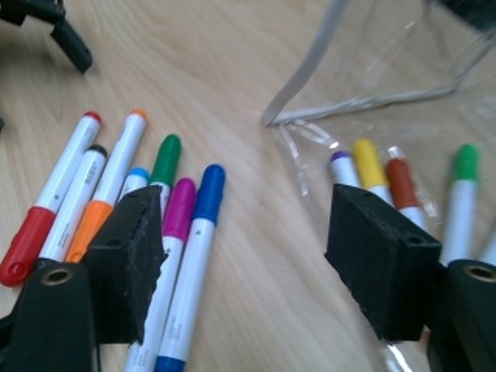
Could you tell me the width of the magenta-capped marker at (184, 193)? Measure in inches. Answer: Somewhere near 0.6 inches.
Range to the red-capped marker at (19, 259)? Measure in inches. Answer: 7.5 inches, roughly.
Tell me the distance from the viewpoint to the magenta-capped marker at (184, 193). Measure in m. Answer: It's roughly 0.223 metres from the lens.
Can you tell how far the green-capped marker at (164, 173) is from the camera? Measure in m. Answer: Roughly 0.230 metres from the viewpoint.
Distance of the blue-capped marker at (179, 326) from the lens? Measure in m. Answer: Around 0.178 metres.
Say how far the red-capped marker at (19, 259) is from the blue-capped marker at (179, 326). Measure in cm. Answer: Somewhere around 9.8 centimetres.
